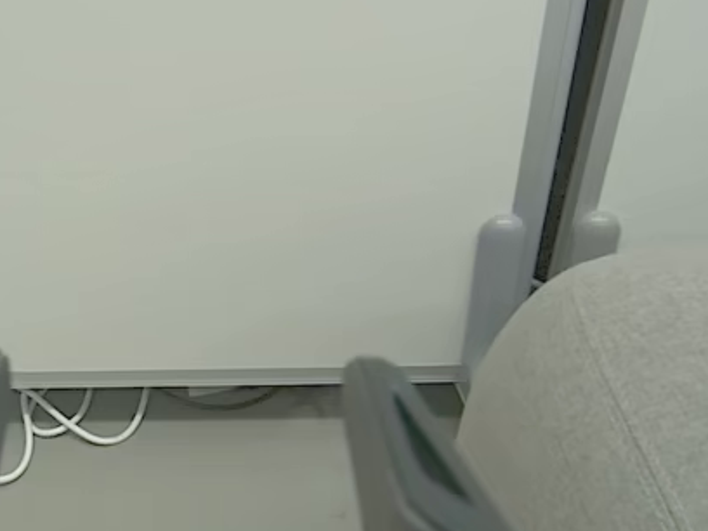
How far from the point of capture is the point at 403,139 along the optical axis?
0.736m

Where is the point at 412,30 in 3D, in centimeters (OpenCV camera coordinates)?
(4.2, -18.1, 69.2)

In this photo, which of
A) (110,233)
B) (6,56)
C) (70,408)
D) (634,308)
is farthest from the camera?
(70,408)

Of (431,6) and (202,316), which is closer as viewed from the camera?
(431,6)

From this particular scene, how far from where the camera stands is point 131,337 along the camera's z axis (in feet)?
2.612

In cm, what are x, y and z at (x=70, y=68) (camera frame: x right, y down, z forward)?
(-22.7, -16.0, 66.6)

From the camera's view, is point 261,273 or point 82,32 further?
point 261,273

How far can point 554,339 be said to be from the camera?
1.551 feet

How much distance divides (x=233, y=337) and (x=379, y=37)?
0.304 m

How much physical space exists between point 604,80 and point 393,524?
70.2 centimetres

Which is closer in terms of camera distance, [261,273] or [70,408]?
[261,273]

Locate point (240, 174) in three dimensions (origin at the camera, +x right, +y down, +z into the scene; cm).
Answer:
(-9.8, -7.9, 73.1)

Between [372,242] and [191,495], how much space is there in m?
0.290

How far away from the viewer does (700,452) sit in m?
0.358

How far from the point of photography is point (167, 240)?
751 millimetres

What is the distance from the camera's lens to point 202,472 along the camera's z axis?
0.809 meters

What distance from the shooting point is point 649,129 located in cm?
76.2

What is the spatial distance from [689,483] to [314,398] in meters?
0.601

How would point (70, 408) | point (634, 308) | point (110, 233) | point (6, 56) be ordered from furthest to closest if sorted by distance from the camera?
1. point (70, 408)
2. point (110, 233)
3. point (6, 56)
4. point (634, 308)

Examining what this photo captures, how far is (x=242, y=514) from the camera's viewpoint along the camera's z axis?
764mm

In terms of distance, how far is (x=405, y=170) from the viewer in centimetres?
75.1

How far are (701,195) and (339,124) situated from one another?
322 mm

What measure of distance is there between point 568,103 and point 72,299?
46.5 centimetres
